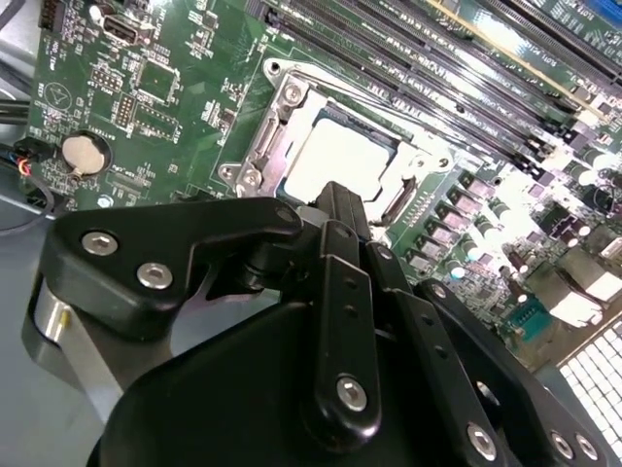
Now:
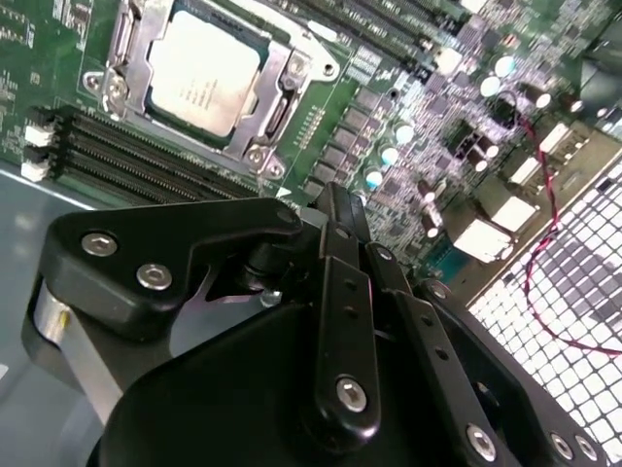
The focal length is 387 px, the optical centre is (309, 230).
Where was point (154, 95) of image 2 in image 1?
[286, 185]
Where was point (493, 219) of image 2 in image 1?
[586, 291]
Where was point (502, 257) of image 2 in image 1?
[593, 323]
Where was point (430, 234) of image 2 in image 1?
[519, 300]
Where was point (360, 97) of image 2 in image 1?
[471, 187]
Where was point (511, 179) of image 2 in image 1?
[600, 254]
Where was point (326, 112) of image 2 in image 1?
[435, 196]
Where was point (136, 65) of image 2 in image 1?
[275, 160]
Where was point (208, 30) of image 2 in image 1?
[346, 133]
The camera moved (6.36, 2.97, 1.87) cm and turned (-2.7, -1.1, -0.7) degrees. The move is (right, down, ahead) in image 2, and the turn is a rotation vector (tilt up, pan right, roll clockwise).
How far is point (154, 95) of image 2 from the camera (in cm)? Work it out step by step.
Same point in image 1: (286, 185)
Lens distortion: small
Without the rotation = (286, 185) rotated by (2.7, 1.1, 0.7) degrees = (294, 166)
Shift in x = 294 − 154 = 140 px
Pixels from centre = 294 − 309 = -15 px
Depth = (focal length × move right − pixels from centre × move ahead) / shift = (387 × 6.36 − (-15) × 1.87) / 140 = (2461.32 − (-28.05)) / 140 = 2489.37 / 140 = 17.8 cm
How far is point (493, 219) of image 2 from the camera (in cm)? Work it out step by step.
Same point in image 1: (586, 291)
Lens distortion: small
Without the rotation = (586, 291) rotated by (2.7, 1.1, 0.7) degrees = (595, 277)
Shift in x = 595 − 493 = 102 px
Pixels from centre = 595 − 309 = 286 px
Depth = (focal length × move right − pixels from centre × move ahead) / shift = (387 × 6.36 − 286 × 1.87) / 102 = (2461.32 − 534.82) / 102 = 1926.5 / 102 = 18.9 cm
